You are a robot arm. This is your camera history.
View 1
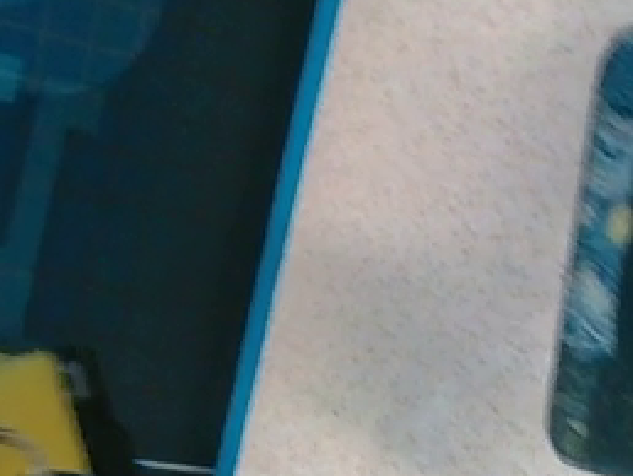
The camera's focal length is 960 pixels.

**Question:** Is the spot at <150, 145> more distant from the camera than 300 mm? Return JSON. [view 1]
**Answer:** {"estimate": true}

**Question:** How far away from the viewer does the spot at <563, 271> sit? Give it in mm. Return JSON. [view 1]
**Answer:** {"estimate_mm": 407}

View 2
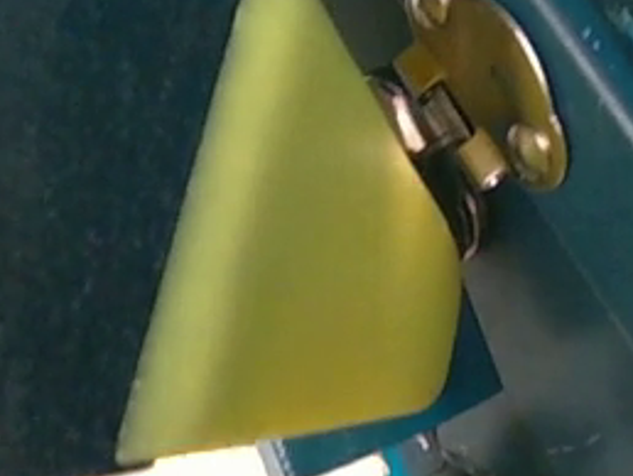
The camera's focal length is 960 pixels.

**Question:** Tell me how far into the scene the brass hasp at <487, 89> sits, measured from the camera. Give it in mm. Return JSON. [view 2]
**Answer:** {"estimate_mm": 80}

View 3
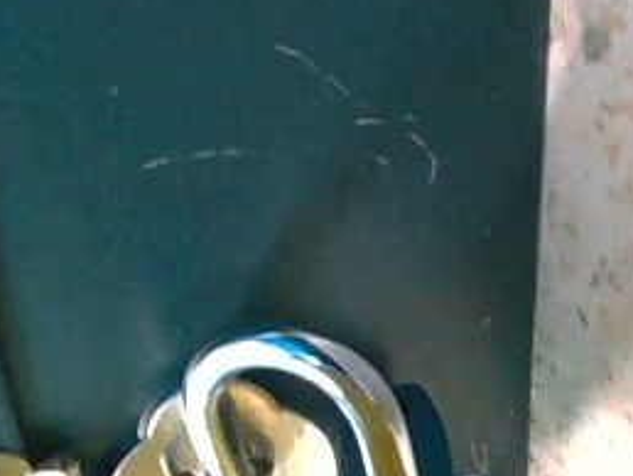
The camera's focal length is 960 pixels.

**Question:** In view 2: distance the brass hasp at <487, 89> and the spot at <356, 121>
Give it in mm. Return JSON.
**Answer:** {"estimate_mm": 17}

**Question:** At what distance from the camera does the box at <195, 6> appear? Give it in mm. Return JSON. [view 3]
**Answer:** {"estimate_mm": 81}

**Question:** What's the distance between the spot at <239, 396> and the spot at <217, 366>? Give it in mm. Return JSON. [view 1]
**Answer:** {"estimate_mm": 31}

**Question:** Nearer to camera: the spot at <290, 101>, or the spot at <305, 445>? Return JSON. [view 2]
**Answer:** {"estimate": "spot at <290, 101>"}

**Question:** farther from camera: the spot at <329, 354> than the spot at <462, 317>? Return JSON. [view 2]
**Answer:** {"estimate": false}

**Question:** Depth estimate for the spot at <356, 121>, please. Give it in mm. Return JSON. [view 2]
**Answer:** {"estimate_mm": 67}

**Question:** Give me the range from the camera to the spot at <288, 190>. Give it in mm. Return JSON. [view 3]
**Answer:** {"estimate_mm": 91}

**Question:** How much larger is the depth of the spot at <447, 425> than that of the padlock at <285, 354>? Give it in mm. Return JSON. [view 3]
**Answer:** {"estimate_mm": 27}

